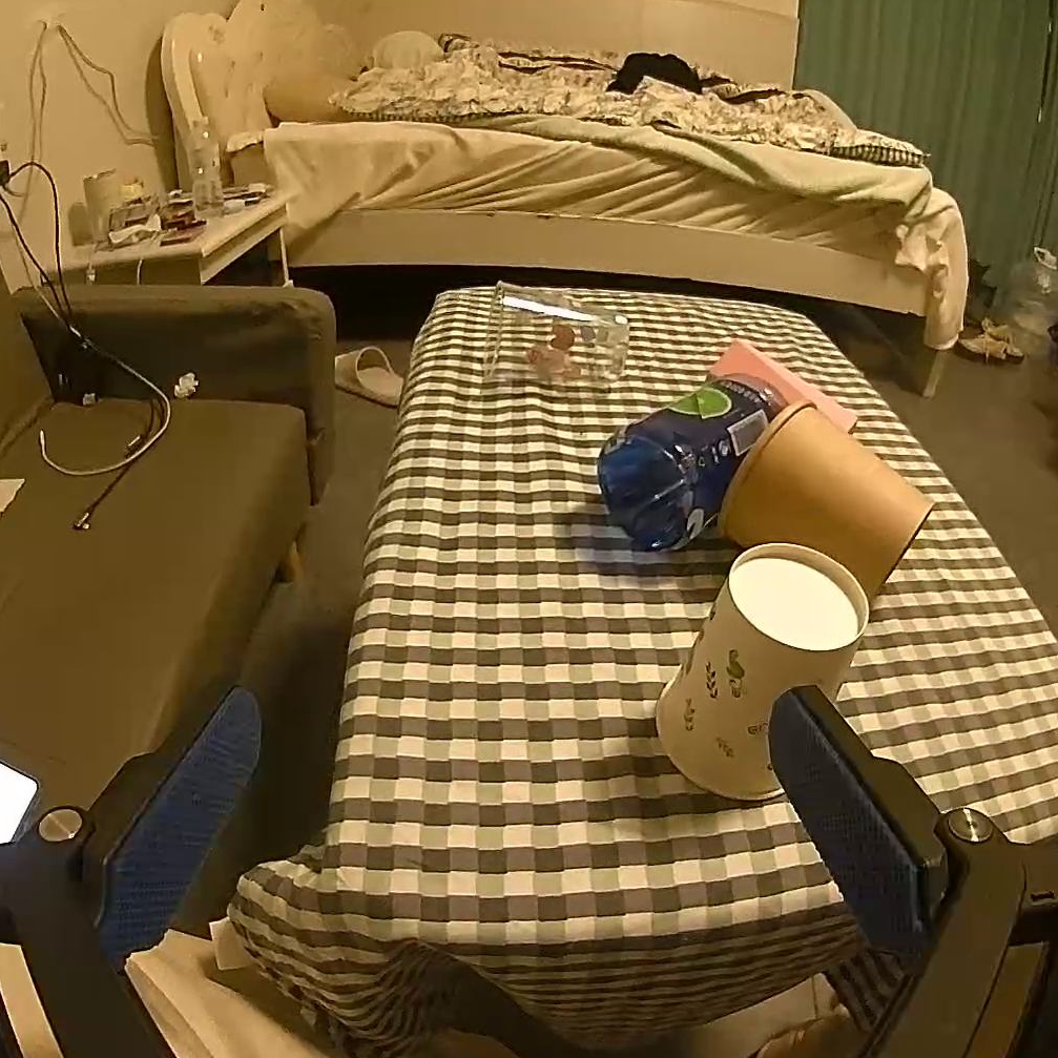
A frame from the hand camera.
Which half of the photo should I crop off to keep the brown paper cup at (808, 483), left or right?
left
Of two statements, 'the white paper cup at (790, 612) is left of the centre' and 'the white paper cup at (790, 612) is right of the centre', which is false, the first or the second?
the first
